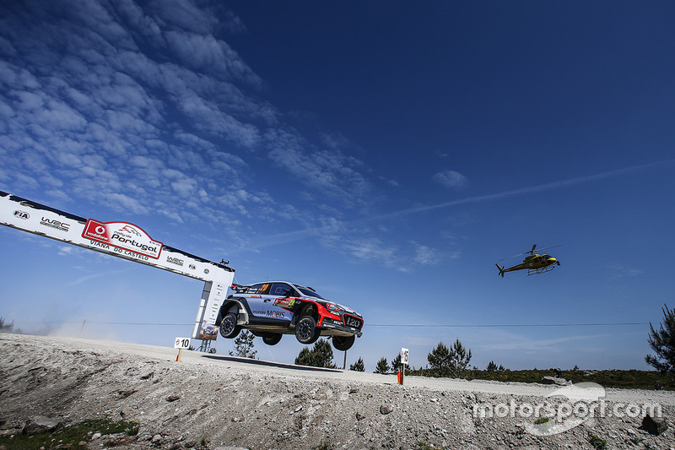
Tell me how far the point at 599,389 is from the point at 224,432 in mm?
9601

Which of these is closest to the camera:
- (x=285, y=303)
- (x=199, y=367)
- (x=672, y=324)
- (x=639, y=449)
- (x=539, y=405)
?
(x=639, y=449)

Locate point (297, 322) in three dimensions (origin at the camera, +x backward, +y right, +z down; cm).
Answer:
(-1151, -144, 353)

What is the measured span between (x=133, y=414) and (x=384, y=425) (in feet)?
22.3

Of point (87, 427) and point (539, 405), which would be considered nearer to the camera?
point (539, 405)

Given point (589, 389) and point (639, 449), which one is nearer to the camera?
point (639, 449)

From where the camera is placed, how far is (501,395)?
674cm

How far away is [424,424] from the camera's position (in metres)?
6.20

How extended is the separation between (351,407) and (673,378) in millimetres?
30979

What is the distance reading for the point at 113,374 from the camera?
1055 cm

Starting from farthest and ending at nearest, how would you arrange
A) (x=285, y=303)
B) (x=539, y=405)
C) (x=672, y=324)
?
(x=672, y=324) → (x=285, y=303) → (x=539, y=405)

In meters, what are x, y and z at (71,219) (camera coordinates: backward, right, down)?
(-16.89, -14.08, -0.27)

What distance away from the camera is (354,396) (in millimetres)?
7543

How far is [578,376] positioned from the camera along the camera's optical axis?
23266 mm

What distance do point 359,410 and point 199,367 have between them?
5.97 meters

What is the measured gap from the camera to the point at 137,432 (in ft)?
25.8

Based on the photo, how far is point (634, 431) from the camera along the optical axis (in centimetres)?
529

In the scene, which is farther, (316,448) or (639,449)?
(316,448)

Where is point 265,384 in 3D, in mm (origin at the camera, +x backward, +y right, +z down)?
(-8586, -1939, 4287)

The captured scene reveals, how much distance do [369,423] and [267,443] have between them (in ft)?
7.19

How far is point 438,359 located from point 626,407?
29714 millimetres

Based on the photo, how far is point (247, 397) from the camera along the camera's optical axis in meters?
8.22

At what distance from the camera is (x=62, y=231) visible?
54.6ft
